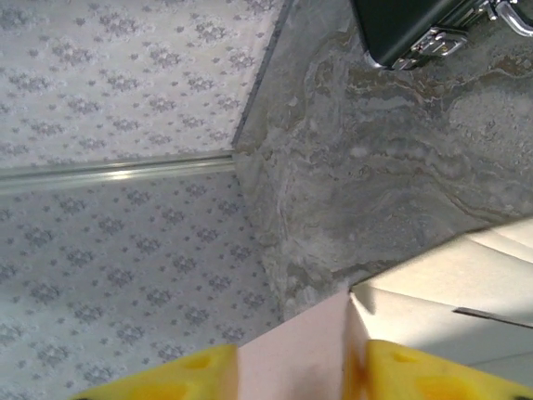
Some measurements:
Which side of the image, left or right, is nearer to the metal handle at (513, 19)?
right
If the camera were level and pointing due south, would the black case at (405, 32) be toward the east or west?
west
To set a cup down right next to the metal handle at (513, 19), which side of the image should it go on, right or left?
right
